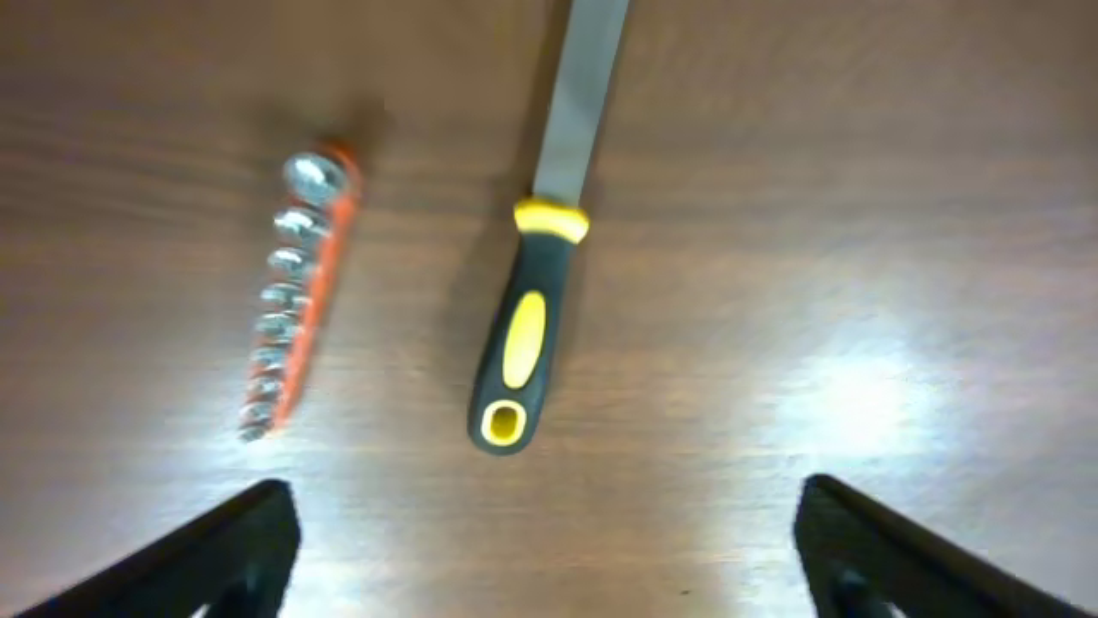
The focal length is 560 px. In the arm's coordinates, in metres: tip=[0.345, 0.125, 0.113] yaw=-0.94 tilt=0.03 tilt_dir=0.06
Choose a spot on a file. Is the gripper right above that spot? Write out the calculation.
File: at (534, 327)
Going straight down, the gripper lands at: (543, 276)
Gap right in the picture: about -0.003 m
Gap up in the picture: about -0.018 m
Picture right, in the arm's axes = (cos(yaw), sin(yaw)) = (cos(-0.94), sin(-0.94)) = (0.590, -0.808)
Picture up, in the arm's axes = (-sin(yaw), cos(yaw)) = (0.808, 0.590)
Move = gap right * picture right + gap up * picture up = -0.003 * (0.590, -0.808) + (-0.018) * (0.808, 0.590) = (-0.016, -0.008) m
Target = tip + move = (0.345, 0.125) + (-0.016, -0.008) = (0.329, 0.117) m
Length of the move = sqrt((-0.016)^2 + (-0.008)^2) = 0.018 m
Lined up (within 0.02 m)? 0.018 < 0.02, so yes
